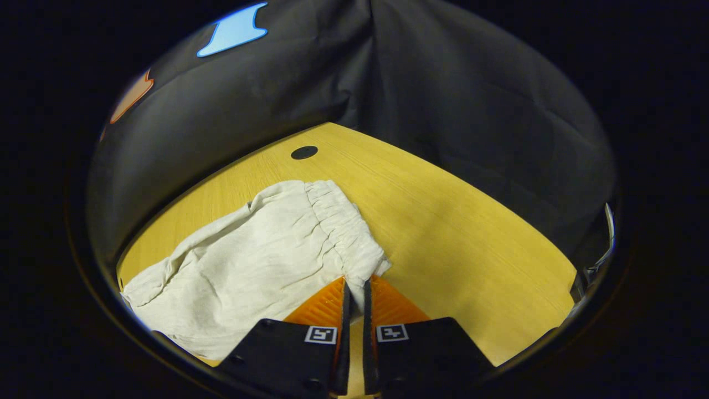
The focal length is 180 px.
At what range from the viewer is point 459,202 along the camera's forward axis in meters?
0.217

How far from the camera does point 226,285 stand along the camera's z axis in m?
0.134

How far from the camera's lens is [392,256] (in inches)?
6.69

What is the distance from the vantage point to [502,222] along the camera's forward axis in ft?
0.608

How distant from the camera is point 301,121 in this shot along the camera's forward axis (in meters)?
0.421

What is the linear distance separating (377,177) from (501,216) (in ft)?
0.674

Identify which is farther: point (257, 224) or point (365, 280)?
point (257, 224)

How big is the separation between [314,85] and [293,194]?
373mm

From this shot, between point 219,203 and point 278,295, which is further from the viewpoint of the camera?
point 219,203

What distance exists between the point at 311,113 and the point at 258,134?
16.1 centimetres

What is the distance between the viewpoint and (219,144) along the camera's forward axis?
296 millimetres

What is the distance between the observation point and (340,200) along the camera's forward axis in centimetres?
20.8

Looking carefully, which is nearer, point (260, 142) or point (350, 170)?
point (350, 170)

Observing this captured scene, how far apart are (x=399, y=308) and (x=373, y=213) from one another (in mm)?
141

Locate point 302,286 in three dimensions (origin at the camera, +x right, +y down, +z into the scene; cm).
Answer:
(-4.7, 8.4, 13.8)

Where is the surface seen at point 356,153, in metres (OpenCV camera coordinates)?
(0.003, -0.111, 0.329)

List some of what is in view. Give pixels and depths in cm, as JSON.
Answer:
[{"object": "elastic waistband", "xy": [344, 226], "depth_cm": 17.8}, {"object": "wooden table", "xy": [471, 232], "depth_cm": 18.2}]

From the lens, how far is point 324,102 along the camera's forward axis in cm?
42.4
